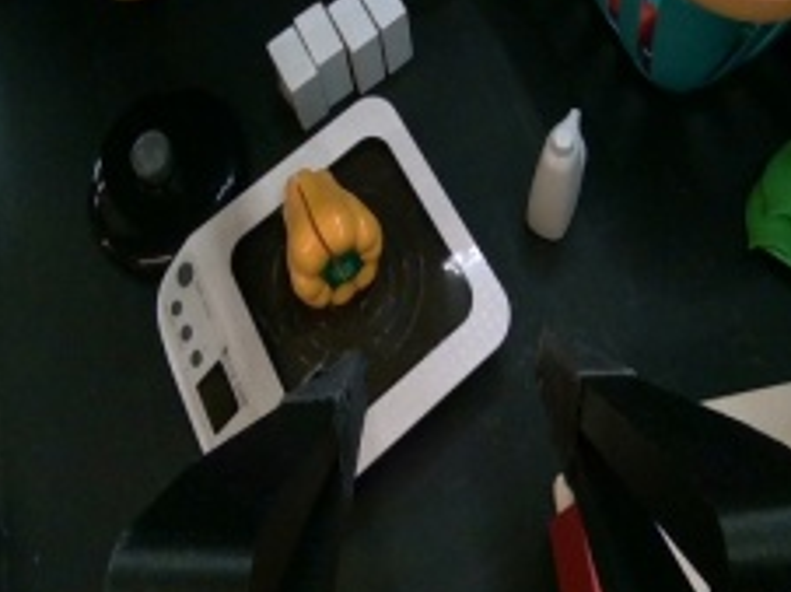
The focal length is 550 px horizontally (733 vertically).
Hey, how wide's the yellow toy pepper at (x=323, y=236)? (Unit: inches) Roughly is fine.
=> About 2 in
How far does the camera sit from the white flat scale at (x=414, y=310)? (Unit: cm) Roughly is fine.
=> About 32 cm
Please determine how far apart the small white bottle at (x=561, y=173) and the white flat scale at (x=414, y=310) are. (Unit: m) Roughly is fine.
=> About 0.10 m
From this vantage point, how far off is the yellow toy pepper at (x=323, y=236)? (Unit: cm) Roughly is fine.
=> About 29 cm
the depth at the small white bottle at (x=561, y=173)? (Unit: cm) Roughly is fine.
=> About 31 cm
